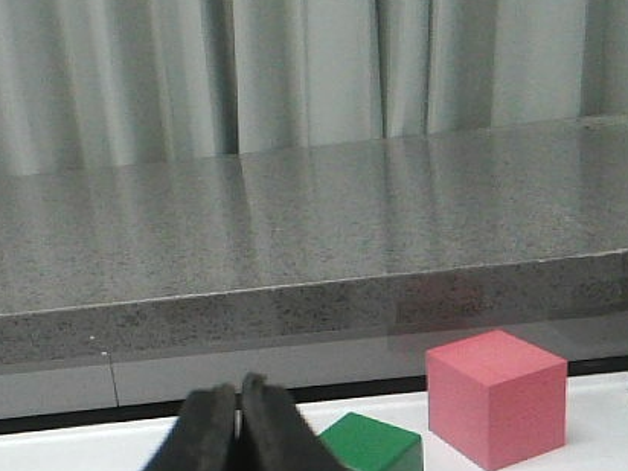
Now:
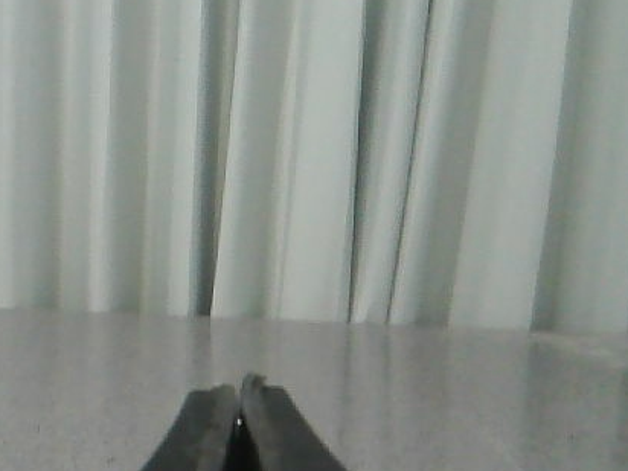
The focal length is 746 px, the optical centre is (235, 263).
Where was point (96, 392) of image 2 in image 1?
[129, 226]
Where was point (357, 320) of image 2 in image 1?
[392, 135]
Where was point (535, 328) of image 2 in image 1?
[584, 114]
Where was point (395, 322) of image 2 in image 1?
[433, 131]
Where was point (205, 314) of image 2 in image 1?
[232, 153]
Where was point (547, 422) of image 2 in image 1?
[607, 186]
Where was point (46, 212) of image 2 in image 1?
[52, 68]
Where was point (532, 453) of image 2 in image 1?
[593, 211]
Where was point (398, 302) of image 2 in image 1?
[434, 108]
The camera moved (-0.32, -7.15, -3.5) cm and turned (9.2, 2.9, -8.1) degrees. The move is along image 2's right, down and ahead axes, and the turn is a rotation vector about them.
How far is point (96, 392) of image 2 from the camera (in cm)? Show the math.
In image 1: (129, 226)
Lens distortion: small
With the camera's turn undone = (129, 226) rotated by (-9.2, -2.9, 8.1) degrees = (88, 328)
Shift in y = 328 − 392 = -64 px
Pixels from centre = 328 − 263 = 65 px
Depth = (focal length × move down − pixels from centre × move ahead) / shift = (746 × (-7.15) − 65 × (-3.5)) / (-64) = (-5333.9 − (-227.5)) / (-64) = -5106.4 / (-64) = 79.8 cm
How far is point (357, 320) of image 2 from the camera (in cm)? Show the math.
In image 1: (392, 135)
Lens distortion: small
With the camera's turn undone = (392, 135) rotated by (-9.2, -2.9, 8.1) degrees = (359, 276)
Shift in y = 276 − 320 = -44 px
Pixels from centre = 276 − 263 = 13 px
Depth = (focal length × move down − pixels from centre × move ahead) / shift = (746 × (-7.15) − 13 × (-3.5)) / (-44) = (-5333.9 − (-45.5)) / (-44) = -5288.4 / (-44) = 120.2 cm
